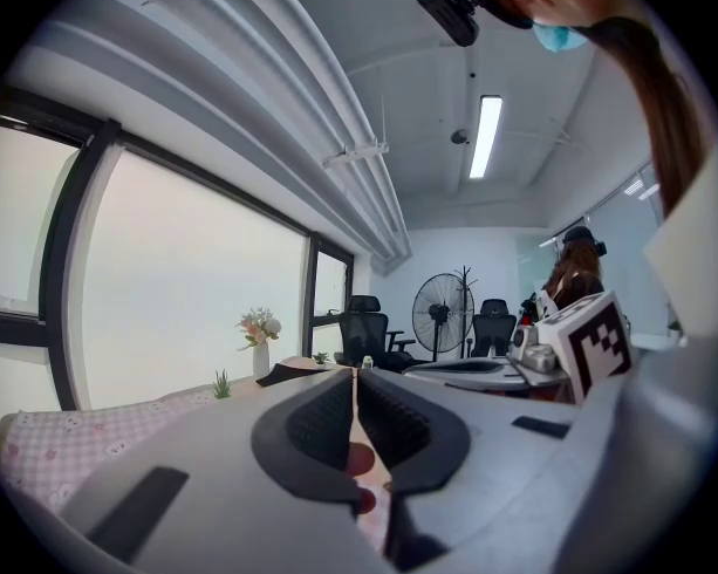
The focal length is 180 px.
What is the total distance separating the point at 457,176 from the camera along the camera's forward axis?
2.52 meters

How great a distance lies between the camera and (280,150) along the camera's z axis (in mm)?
864

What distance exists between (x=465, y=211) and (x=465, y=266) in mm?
1109

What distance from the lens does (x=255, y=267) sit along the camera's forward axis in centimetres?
117.5

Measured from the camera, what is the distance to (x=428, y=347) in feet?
5.88

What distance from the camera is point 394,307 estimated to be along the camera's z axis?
323.0 cm

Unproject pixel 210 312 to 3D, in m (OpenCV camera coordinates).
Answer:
(-0.882, 0.155, 0.859)

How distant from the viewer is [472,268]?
2806 millimetres

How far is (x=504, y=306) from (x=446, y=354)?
1418 mm

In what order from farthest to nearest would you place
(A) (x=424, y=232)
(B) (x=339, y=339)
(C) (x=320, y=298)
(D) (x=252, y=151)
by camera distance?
(A) (x=424, y=232) > (B) (x=339, y=339) > (C) (x=320, y=298) > (D) (x=252, y=151)

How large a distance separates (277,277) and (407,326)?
2440 millimetres

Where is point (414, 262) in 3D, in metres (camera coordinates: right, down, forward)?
(1.033, -0.448, 3.214)

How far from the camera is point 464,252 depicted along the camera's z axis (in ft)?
9.48

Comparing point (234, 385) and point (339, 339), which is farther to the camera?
point (339, 339)

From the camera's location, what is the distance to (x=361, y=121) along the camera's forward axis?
2.300 feet

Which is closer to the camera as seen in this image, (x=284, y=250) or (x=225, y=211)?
(x=225, y=211)

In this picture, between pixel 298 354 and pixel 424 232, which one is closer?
pixel 298 354

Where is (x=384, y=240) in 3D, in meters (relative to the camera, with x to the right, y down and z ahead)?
(0.383, -0.686, 2.549)

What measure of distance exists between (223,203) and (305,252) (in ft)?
2.88

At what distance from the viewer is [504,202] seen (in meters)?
2.66

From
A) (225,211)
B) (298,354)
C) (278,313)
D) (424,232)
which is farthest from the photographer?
(424,232)

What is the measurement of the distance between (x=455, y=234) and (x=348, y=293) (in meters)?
2.26

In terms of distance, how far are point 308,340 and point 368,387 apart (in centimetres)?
166.4
